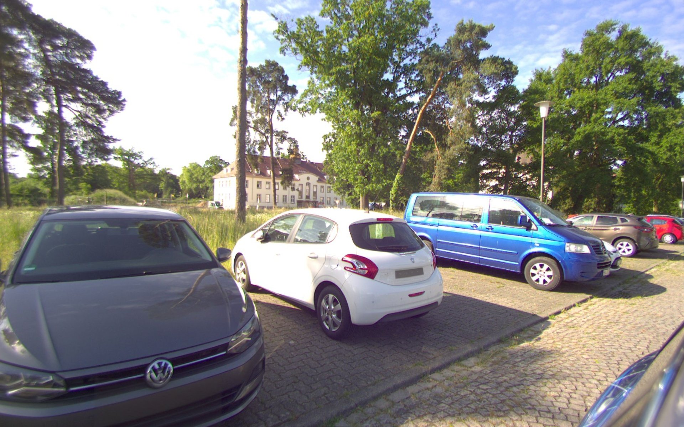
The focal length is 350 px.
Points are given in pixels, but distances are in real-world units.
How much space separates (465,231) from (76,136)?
44849mm

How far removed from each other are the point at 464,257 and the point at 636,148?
160 ft

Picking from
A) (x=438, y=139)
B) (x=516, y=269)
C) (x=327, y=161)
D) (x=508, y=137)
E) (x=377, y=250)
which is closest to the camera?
(x=377, y=250)

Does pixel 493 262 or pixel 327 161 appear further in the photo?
pixel 327 161

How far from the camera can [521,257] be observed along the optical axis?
7.61m

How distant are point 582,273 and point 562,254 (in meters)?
0.46

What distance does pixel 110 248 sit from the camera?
4.54 metres

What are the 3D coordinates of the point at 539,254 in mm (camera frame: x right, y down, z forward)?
(4356, 936, 7633)

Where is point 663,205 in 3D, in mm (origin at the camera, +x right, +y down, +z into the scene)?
(62626, -722, 67988)

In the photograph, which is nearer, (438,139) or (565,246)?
(565,246)

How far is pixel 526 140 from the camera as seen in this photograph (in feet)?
151

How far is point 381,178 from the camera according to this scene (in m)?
40.7

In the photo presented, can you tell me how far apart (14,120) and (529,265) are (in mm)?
48796

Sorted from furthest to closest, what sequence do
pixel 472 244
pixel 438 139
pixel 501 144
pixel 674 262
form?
1. pixel 501 144
2. pixel 438 139
3. pixel 674 262
4. pixel 472 244

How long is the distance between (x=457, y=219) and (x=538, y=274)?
2.16m

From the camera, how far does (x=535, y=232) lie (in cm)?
738

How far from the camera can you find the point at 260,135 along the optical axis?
170 feet

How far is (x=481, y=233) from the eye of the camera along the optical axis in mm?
8258

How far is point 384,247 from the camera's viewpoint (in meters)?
4.13

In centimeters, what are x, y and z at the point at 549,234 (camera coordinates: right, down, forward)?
(431, 48, 718)

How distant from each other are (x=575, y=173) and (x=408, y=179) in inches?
1060

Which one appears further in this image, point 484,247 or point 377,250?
point 484,247

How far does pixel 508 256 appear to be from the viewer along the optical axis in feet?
25.5
